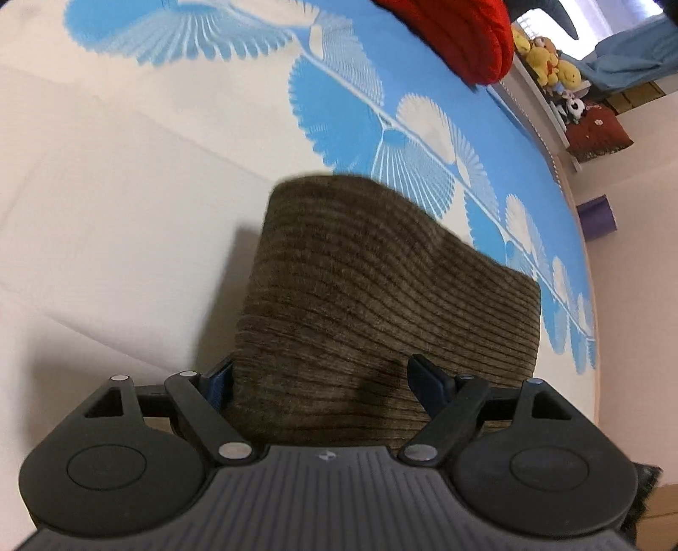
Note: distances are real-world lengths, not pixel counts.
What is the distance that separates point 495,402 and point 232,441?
75mm

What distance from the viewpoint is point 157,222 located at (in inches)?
6.46

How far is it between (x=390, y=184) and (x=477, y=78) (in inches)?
23.52

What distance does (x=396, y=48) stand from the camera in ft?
1.446

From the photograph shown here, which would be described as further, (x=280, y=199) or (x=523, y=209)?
(x=523, y=209)

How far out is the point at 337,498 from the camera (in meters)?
0.046

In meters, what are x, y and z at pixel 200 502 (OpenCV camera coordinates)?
(-0.023, 0.039, 0.042)

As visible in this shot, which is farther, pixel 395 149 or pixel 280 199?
pixel 395 149

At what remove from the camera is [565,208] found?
1.018 metres

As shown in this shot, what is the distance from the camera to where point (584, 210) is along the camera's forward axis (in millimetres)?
1177

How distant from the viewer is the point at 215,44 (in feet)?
0.691

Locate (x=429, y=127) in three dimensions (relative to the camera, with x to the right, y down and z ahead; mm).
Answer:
(143, -230, 412)

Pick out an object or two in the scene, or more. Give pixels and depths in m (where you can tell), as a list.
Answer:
- red blanket (458,33): 0.505 m
- purple box (598,216): 1.122 m
- brown corduroy pants (381,305)

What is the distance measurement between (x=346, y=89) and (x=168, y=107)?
20.8cm

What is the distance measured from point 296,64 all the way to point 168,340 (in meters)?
0.287

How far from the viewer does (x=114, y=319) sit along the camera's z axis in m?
0.139

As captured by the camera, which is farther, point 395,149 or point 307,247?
point 395,149

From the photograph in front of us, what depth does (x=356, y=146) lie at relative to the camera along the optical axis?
29.2 centimetres
